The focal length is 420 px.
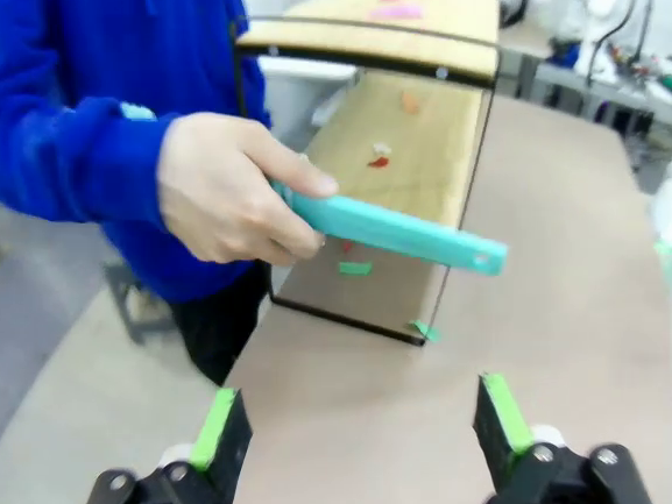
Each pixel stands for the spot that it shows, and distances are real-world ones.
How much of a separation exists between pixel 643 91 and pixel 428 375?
2125 mm

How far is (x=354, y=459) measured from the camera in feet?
1.332

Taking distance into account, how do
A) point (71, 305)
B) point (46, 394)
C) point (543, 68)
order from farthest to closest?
point (543, 68)
point (71, 305)
point (46, 394)

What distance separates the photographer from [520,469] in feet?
0.265

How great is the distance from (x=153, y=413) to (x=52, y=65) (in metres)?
1.247

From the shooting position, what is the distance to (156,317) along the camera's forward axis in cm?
149.5

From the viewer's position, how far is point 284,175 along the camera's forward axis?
255 millimetres

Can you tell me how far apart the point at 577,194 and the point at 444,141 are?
38.0 cm

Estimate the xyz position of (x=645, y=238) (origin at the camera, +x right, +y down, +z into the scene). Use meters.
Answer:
(0.582, -0.031, 0.644)

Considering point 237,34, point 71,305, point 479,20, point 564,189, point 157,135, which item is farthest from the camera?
point 71,305

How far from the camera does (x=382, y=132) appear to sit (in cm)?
53.7

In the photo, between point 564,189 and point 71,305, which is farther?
point 71,305

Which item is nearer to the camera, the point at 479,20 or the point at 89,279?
the point at 479,20

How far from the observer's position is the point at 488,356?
48.9cm

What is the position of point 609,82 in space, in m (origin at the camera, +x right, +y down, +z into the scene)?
(1.313, -0.825, 1.615)

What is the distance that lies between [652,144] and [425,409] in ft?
11.919

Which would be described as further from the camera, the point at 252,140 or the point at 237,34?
the point at 237,34

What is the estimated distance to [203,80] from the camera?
0.474 m

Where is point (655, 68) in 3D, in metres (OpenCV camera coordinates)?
(1.948, -1.139, 1.870)

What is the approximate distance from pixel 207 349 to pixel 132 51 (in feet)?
1.934

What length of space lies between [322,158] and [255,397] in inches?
11.31

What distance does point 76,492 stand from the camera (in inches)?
41.36

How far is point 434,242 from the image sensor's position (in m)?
0.262
